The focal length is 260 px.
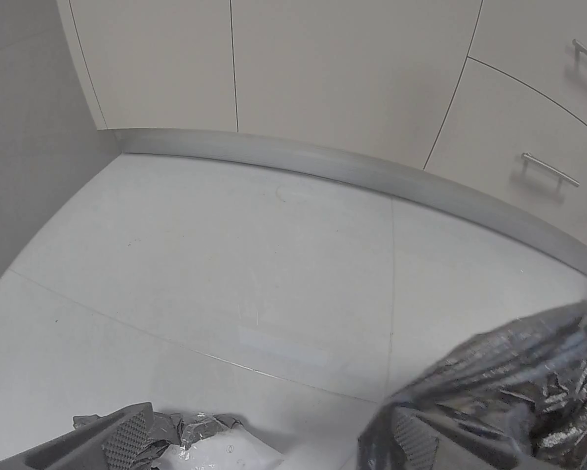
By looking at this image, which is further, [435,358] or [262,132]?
[262,132]

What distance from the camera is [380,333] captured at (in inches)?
13.79

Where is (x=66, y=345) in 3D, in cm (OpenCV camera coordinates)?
(-34.8, 15.6, 27.5)

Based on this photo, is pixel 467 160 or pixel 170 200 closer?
pixel 467 160

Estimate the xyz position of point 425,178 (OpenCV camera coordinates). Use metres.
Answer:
(0.294, -0.132, 0.546)

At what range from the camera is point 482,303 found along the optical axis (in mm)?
409

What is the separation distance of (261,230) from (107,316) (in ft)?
1.004

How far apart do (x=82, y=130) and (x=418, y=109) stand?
29.51 inches

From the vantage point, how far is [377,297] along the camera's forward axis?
0.396 meters

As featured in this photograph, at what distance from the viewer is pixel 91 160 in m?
0.568

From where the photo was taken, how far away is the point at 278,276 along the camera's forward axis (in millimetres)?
406

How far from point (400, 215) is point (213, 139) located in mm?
471

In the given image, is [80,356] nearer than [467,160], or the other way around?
[80,356]

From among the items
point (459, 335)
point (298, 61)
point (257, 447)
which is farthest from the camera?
point (298, 61)

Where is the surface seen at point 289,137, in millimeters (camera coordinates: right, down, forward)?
(-6, -195, 509)

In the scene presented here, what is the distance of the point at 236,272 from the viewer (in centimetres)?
40.4

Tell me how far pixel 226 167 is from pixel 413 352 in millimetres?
562

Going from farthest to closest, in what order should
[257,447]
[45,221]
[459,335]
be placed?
[45,221] > [459,335] > [257,447]

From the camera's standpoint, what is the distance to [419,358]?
327mm

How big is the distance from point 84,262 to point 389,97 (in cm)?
62.1

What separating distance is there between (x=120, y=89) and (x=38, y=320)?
1.691 feet

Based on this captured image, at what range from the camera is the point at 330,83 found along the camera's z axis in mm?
418

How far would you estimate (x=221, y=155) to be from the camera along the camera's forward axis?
2.078ft
